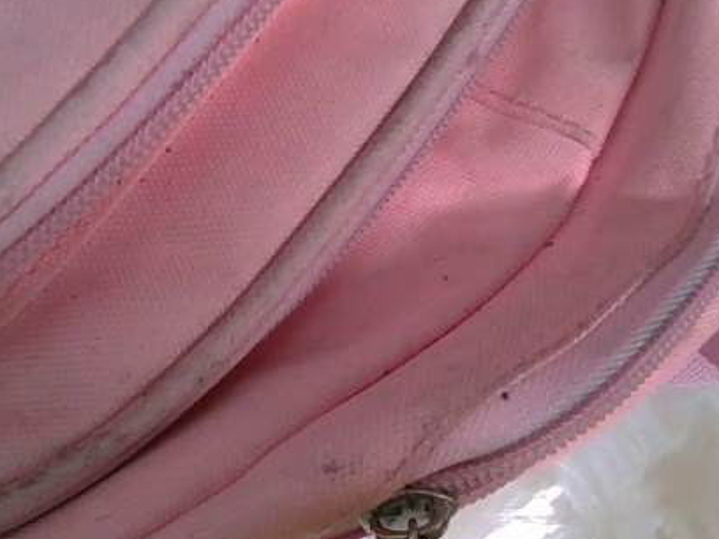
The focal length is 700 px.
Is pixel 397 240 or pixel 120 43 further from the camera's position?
pixel 397 240

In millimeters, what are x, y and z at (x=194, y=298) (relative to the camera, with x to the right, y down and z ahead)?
(-24, 4, 103)

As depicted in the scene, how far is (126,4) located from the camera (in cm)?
9.6

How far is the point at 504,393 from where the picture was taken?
3.66 inches

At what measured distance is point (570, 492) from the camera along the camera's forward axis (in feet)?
0.57

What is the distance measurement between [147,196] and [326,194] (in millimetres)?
26

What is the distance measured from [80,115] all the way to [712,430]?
0.578 feet

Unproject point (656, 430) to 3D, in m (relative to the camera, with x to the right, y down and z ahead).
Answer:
(0.082, 0.044, 0.182)

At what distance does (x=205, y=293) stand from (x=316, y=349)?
0.064 feet

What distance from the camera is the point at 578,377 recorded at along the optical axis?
93 mm

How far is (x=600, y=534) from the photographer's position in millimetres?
175

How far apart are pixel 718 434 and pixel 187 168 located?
0.16 meters

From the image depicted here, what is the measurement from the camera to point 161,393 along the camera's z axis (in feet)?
0.34

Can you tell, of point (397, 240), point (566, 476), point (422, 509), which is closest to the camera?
point (422, 509)

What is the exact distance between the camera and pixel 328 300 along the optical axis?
115 millimetres

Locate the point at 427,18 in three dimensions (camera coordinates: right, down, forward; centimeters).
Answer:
(1.0, -3.8, 10.8)

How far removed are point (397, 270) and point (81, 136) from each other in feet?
0.17

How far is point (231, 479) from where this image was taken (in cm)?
10.1

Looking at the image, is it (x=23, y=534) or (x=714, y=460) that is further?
(x=714, y=460)

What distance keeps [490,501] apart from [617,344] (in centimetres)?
9.0

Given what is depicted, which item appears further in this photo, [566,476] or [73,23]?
[566,476]

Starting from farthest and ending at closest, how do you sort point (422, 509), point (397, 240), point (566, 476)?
point (566, 476) > point (397, 240) > point (422, 509)

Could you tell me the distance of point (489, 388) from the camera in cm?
9.4
